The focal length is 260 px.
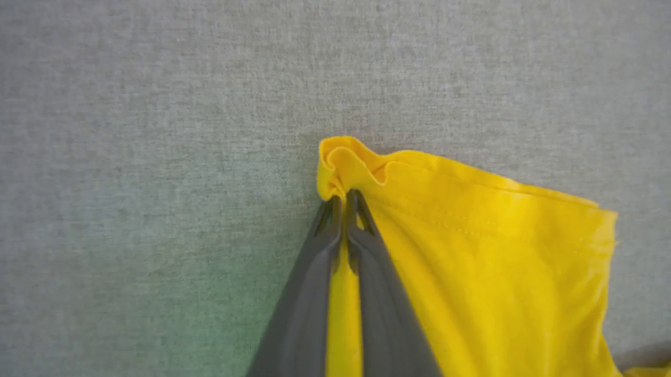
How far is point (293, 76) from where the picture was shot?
10.7 centimetres

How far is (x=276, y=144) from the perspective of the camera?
111 mm

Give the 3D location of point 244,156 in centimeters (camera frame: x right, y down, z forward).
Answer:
(-3.8, -1.0, 10.8)

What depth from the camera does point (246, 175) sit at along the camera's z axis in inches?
4.24

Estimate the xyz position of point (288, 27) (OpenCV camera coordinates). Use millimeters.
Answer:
(-19, -62, 103)

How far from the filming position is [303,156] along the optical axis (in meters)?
0.111

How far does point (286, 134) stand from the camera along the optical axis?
11.1cm

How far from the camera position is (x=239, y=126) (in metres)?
0.108

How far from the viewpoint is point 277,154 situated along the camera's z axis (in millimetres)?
110

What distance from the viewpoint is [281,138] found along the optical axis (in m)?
0.111

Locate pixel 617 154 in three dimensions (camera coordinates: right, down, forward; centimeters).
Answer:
(15.1, -1.3, 12.8)

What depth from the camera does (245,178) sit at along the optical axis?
0.353 feet
